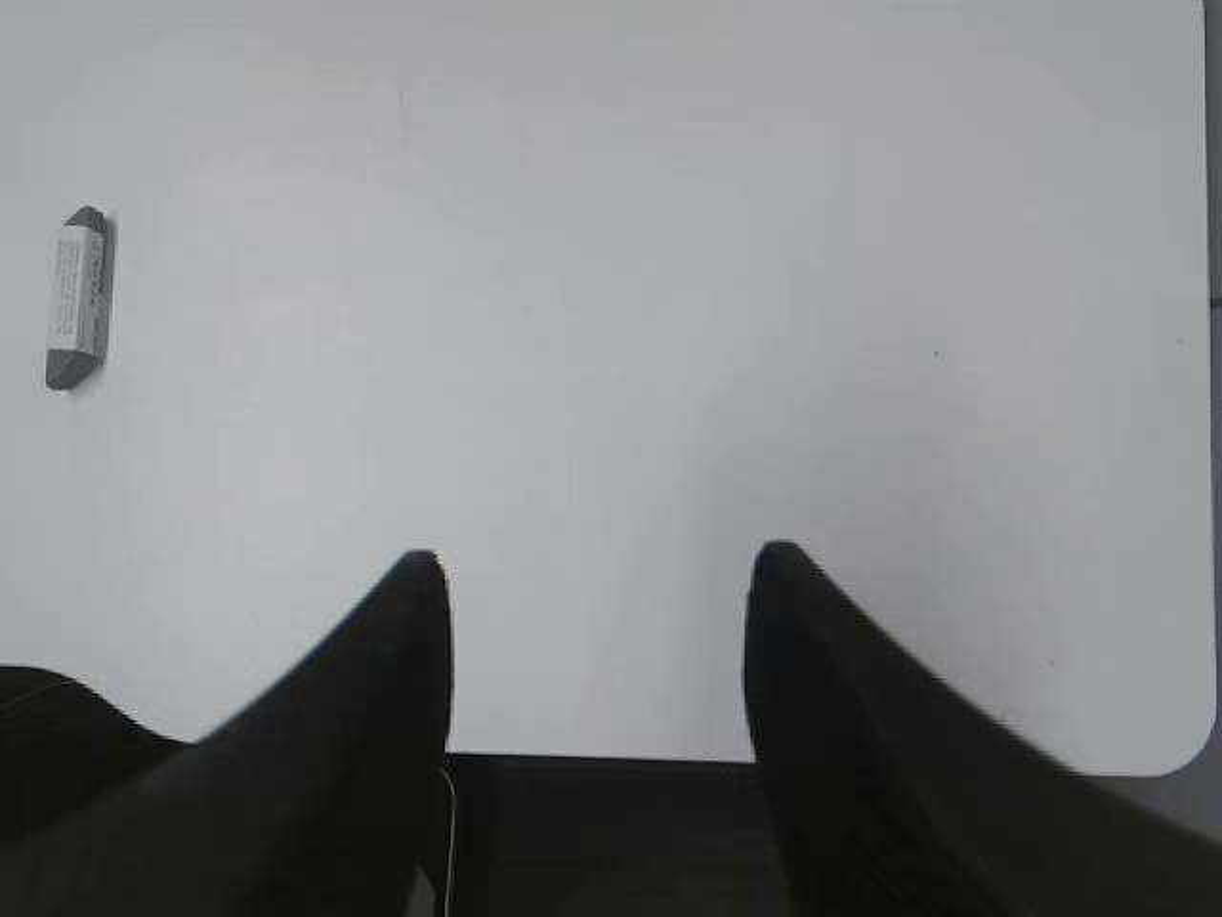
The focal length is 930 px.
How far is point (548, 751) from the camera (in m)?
0.341
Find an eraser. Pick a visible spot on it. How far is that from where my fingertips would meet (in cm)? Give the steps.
Where the fingertips would meet: pixel (605, 620), depth ≈ 12.1 cm
Eraser: pixel (79, 304), depth ≈ 32.6 cm
Ahead = object depth - fingertip depth = 32.6 - 12.1 = 20.5 cm
Right of the fingertips ≈ -18.4 cm
Down from the fingertips ≈ -6.6 cm
Total distance = √(ahead² + right² + down²) = √(20.5² + (-18.4)² + (-6.6)²) = 28.3 cm
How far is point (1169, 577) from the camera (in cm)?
36.6
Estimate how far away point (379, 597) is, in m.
0.102
